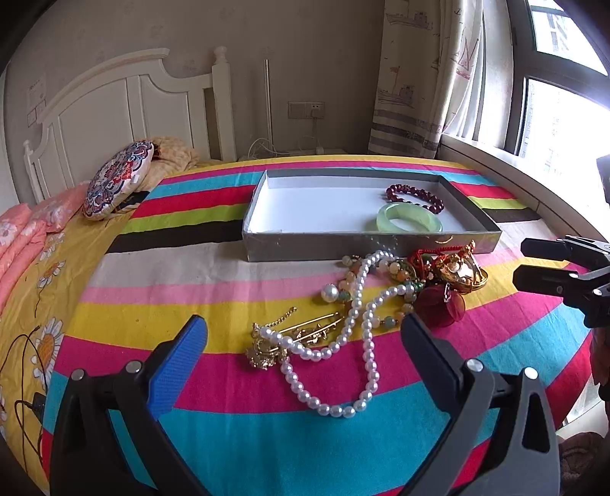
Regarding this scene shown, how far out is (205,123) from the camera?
2.928 ft

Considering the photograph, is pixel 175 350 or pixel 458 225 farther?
pixel 458 225

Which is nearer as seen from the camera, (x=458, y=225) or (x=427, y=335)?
(x=427, y=335)

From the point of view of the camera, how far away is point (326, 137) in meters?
1.065

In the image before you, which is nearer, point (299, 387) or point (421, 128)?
point (299, 387)

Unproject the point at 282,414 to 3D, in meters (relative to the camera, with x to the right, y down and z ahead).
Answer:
(-0.013, 0.096, 0.114)

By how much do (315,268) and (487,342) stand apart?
16.8 cm

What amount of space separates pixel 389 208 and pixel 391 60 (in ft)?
2.695

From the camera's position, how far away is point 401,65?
2.040ft

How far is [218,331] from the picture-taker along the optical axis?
0.523 feet

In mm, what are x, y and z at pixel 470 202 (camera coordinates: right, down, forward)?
(233, -69, 265)

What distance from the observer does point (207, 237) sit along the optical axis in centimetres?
25.2

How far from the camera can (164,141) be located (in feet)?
2.721

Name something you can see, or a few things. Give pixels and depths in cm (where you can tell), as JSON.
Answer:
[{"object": "pale green jade bangle", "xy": [410, 223]}, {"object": "dark red beaded bracelet", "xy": [413, 196]}, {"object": "thin gold chain", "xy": [301, 332]}, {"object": "white floor", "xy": [318, 210], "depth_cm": 29.1}, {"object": "white pearl necklace", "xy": [369, 345]}]

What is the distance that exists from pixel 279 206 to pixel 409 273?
18.2cm

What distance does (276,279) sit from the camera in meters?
0.202

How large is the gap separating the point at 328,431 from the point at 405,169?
1.568 feet

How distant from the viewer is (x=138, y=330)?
0.499 ft
